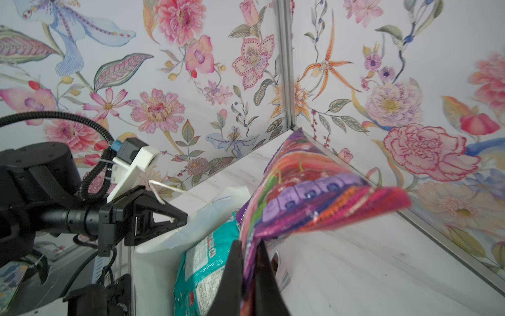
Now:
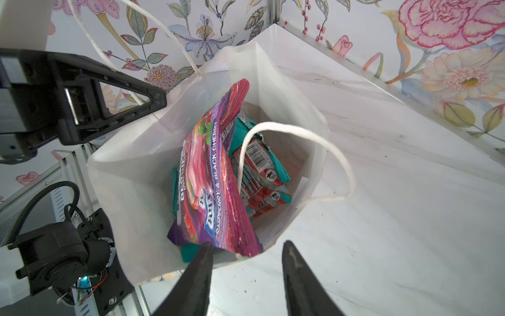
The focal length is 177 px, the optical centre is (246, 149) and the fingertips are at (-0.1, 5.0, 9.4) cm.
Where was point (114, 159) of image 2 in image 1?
[147, 251]
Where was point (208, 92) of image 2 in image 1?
[216, 210]
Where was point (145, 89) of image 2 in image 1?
[176, 215]
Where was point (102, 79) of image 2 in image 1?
[154, 211]
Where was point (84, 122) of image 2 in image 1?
[139, 233]
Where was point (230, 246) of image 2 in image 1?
out of view
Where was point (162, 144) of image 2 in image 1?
[179, 243]
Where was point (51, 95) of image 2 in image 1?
[128, 221]
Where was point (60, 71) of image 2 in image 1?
[136, 208]
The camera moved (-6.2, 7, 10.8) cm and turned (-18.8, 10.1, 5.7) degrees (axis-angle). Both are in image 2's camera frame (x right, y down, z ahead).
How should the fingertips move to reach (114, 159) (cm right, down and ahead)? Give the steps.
Match in image 1: (147, 251)
Lens distortion: small, but non-square pixels can throw off triangulation
Depth ~ 18.4 cm
Right of the camera = (x - centre x) * depth / focal length = (114 - 246) * 18.4 / 177 = -13.7 cm
Down from the camera = (y - centre y) * depth / focal length = (159 - 149) * 18.4 / 177 = 1.0 cm
From the fingertips = (right, down, depth) - fingertips = (-13.7, 1.0, 18.4) - (-0.1, 5.0, 9.4) = (-13.6, -4.0, 9.0) cm
Would closing now pinch that exact spot? no
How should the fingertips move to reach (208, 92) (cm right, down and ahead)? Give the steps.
Match in image 1: (216, 210)
Lens distortion: small, but non-square pixels can throw off triangulation
Depth ~ 21.5 cm
Right of the camera ~ -4.6 cm
Down from the camera ~ -6.4 cm
From the fingertips = (right, down, depth) - fingertips = (-4.6, -6.4, 21.5) - (-0.1, 5.0, 9.4) = (-4.5, -11.4, 12.1) cm
Would closing now pinch that exact spot? no
